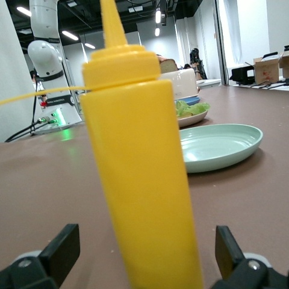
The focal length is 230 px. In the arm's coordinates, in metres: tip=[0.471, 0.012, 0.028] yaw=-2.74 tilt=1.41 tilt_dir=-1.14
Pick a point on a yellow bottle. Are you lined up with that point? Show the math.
Yellow bottle: pixel (139, 175)
Going straight down, the gripper lands at: (159, 269)
Gap right in the picture ≈ 0.013 m, ignoring height (the point only appears left of the landing spot because of the viewpoint)
Gap up in the picture ≈ -0.050 m, ignoring height (the point only appears above the landing spot because of the viewpoint)
Picture right, in the arm's axes = (cos(yaw), sin(yaw)) = (cos(-2.74), sin(-2.74)) = (-0.920, -0.391)
Picture up, in the arm's axes = (-sin(yaw), cos(yaw)) = (0.391, -0.920)
Move = gap right × picture right + gap up × picture up = 0.013 × (-0.920, -0.391) + (-0.050) × (0.391, -0.920) = (-0.032, 0.041) m
Goal = tip + move = (0.471, 0.012) + (-0.032, 0.041) = (0.439, 0.053) m
Length of the move = √((-0.032)² + 0.041²) = 0.052 m
Lined up (within 0.02 m)? 0.052 ≥ 0.02, so no
